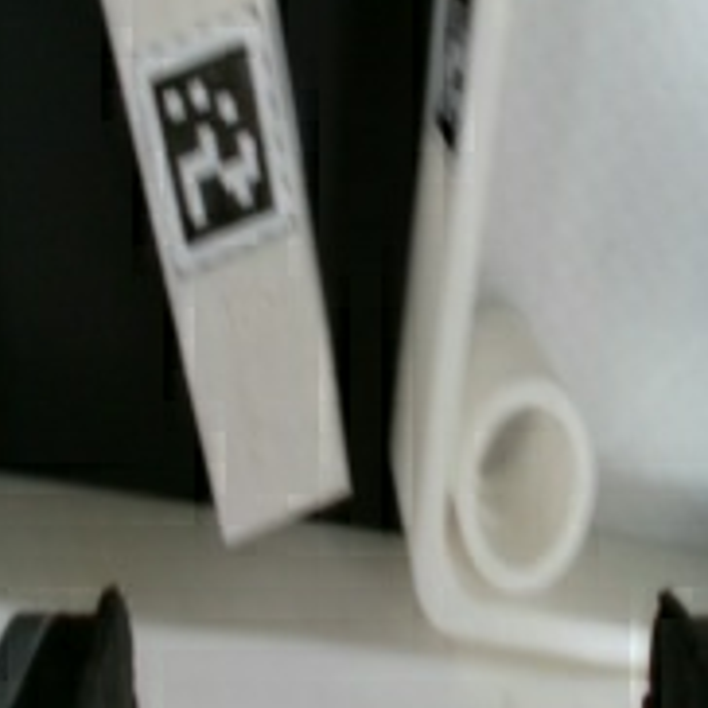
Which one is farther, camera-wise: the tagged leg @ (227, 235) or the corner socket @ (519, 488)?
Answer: the corner socket
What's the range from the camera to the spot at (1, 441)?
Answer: 16.6cm
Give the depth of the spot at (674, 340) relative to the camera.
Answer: 17.6cm
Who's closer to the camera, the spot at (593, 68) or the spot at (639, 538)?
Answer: the spot at (593, 68)
